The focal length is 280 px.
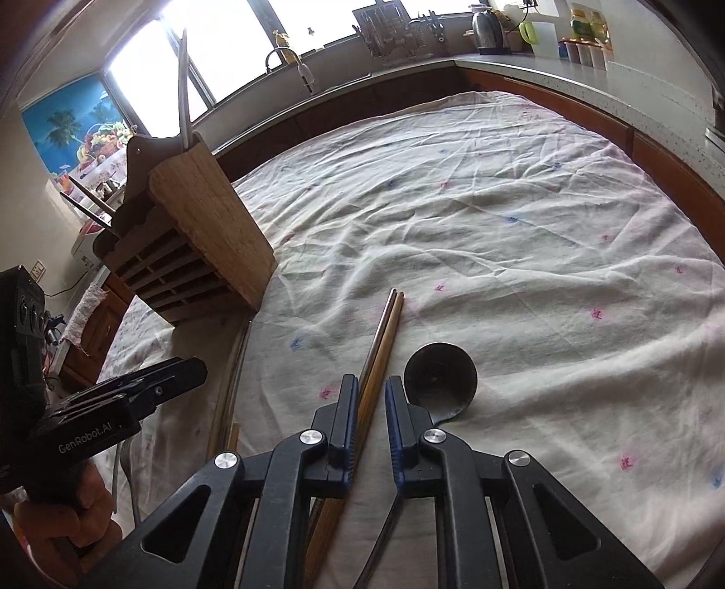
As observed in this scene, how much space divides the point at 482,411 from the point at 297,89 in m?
1.799

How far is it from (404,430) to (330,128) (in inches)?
48.43

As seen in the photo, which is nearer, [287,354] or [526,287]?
[526,287]

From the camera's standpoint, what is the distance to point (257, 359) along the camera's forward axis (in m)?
0.180

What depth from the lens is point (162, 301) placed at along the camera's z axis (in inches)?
8.69

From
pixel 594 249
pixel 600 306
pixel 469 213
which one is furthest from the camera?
pixel 469 213

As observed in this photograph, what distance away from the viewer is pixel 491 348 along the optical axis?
0.419 ft

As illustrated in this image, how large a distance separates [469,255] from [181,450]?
0.810 feet

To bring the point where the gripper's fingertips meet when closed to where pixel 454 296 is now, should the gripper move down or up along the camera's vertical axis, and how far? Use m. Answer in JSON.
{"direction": "up", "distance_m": 0.045}

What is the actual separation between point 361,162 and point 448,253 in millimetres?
220

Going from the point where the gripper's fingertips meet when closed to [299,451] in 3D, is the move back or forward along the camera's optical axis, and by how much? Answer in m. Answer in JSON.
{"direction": "back", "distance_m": 0.058}

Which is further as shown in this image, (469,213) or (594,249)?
(469,213)

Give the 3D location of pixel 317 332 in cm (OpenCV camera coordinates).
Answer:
(-3.2, 1.4, 17.5)

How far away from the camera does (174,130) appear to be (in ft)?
4.737

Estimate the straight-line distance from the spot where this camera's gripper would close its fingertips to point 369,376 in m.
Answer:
0.011

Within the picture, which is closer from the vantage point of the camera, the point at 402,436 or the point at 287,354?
the point at 402,436

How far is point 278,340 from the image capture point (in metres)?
0.185

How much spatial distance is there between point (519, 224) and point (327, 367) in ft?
0.519

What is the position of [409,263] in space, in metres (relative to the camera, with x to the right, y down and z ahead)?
(0.027, -0.031, 0.183)

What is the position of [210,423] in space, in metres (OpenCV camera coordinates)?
(-0.111, 0.079, 0.161)

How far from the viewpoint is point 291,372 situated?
16.4cm

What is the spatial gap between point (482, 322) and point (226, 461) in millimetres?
131

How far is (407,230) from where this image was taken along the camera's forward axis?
8.08 inches

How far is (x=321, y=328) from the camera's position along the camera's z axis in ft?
0.579

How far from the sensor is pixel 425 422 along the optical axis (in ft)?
0.297

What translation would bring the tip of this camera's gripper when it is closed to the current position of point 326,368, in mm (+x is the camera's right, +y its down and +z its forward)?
(-25, -3, 28)

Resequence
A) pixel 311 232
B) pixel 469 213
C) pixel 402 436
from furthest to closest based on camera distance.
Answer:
pixel 311 232, pixel 469 213, pixel 402 436
